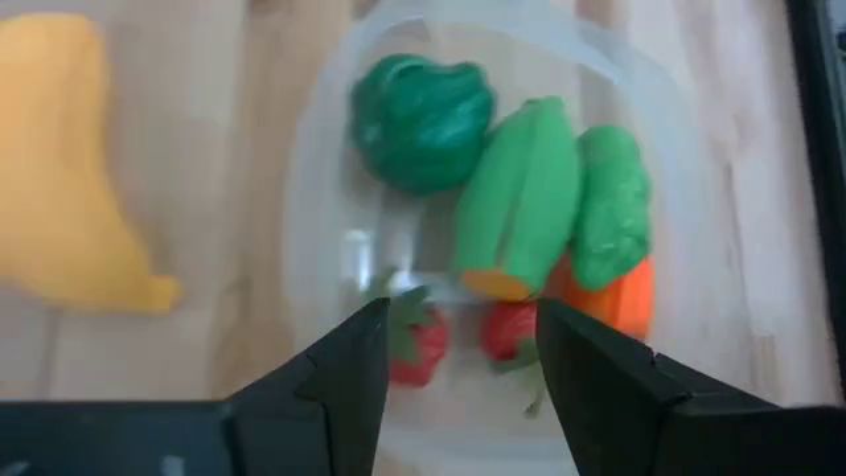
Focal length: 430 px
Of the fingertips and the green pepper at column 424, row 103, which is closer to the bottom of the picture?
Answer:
The fingertips.
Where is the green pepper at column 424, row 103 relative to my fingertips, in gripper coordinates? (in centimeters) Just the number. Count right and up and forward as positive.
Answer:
-1.1, 4.8, 5.6
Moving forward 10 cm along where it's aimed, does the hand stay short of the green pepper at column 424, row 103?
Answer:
No.
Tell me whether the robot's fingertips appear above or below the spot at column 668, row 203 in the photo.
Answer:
Below.
